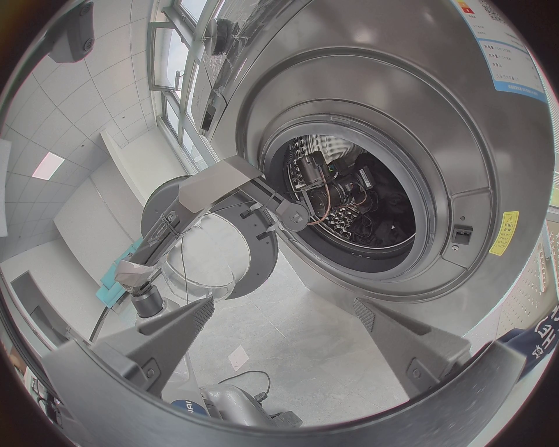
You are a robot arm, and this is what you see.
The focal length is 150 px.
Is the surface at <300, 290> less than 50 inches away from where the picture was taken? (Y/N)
Y
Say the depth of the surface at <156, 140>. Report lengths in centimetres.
281.8 centimetres from the camera.
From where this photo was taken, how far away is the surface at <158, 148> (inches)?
I'd estimate 113.2 inches.
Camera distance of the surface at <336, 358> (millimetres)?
Depth: 379 millimetres.
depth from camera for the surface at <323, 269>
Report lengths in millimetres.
398 millimetres.
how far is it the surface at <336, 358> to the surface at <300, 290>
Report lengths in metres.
Best guess: 0.354 metres.
